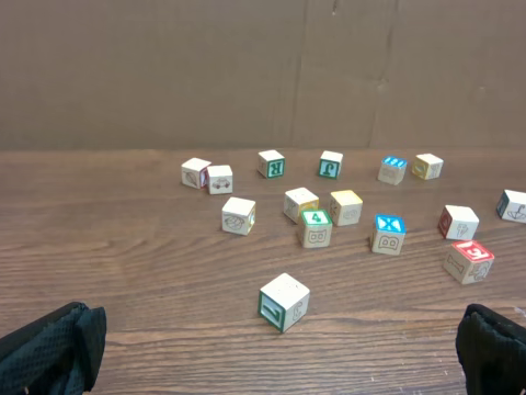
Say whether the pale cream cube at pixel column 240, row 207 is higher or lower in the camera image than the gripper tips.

Higher.

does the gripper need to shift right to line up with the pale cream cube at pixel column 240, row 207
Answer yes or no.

No.

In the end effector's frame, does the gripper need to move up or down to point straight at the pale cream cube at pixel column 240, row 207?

Down.

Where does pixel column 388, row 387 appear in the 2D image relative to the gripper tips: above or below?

Below.

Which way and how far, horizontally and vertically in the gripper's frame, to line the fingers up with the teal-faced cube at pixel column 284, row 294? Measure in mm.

Right 14 millimetres, then down 126 millimetres.

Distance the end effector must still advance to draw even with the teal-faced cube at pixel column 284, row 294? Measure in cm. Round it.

16 centimetres.

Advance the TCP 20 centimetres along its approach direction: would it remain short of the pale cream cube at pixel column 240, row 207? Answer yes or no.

Yes.

